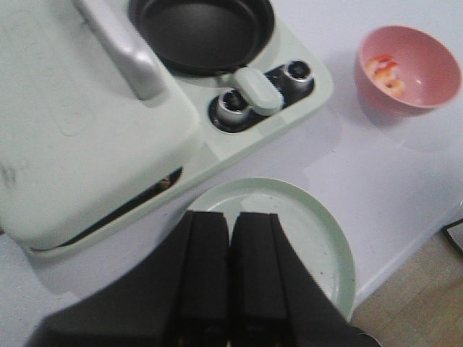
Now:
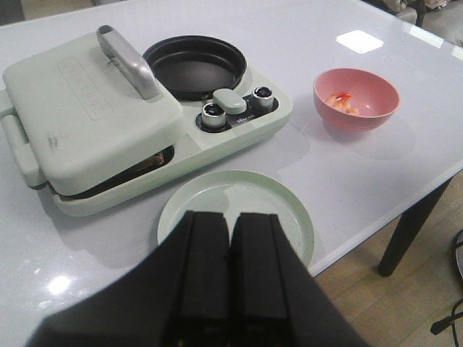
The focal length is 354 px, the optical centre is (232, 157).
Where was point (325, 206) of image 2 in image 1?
[362, 221]
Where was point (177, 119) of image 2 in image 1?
[192, 134]
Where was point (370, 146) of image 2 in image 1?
[414, 133]
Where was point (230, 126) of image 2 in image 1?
[254, 121]
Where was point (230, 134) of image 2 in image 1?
[255, 134]
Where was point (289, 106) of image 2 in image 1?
[327, 89]
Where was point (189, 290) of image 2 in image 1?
on the gripper
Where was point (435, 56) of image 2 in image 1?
out of view
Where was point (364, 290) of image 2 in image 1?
hidden
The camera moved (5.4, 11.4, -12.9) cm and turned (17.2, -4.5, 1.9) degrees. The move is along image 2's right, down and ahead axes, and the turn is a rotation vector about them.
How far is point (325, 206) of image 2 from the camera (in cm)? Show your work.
Same point in image 1: (362, 221)
Lens distortion: small
With the camera's turn undone = (362, 221) rotated by (-17.2, 4.5, -1.9) degrees = (415, 340)
Disparity in y = 340 - 206 = 134 px
Pixels from centre = 340 - 157 = 183 px
Depth = (focal length · move down - pixels from centre · move ahead) / disparity = (354 · 11.4 - 183 · (-12.9)) / 134 = (4035.6 - (-2360.7)) / 134 = 6396.3 / 134 = 47.7 cm
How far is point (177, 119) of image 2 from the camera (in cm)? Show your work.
Same point in image 1: (192, 134)
Lens distortion: small
With the camera's turn undone = (192, 134) rotated by (-17.2, 4.5, -1.9) degrees = (221, 243)
Disparity in y = 243 - 119 = 124 px
Pixels from centre = 243 - 157 = 86 px
Depth = (focal length · move down - pixels from centre · move ahead) / disparity = (354 · 11.4 - 86 · (-12.9)) / 124 = (4035.6 - (-1109.4)) / 124 = 5145 / 124 = 41.5 cm
